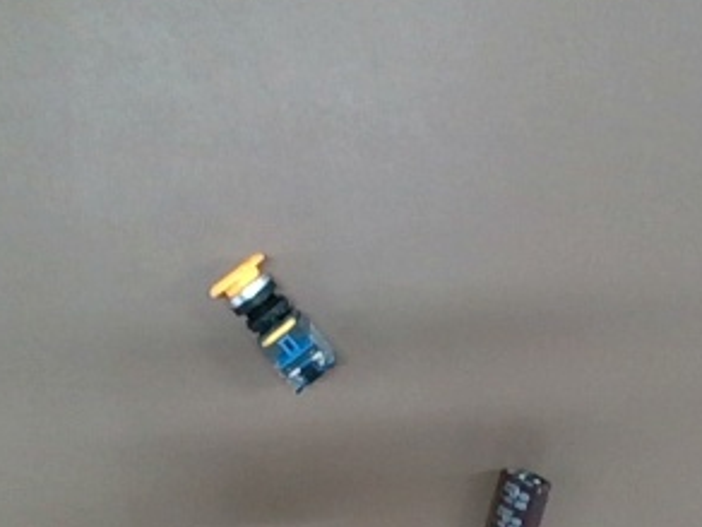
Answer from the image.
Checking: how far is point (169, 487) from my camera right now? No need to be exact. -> around 57 cm
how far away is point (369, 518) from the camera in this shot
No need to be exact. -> around 58 cm
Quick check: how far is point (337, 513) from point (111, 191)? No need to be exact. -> around 24 cm
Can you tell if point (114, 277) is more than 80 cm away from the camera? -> no
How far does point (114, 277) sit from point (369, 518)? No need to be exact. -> around 22 cm
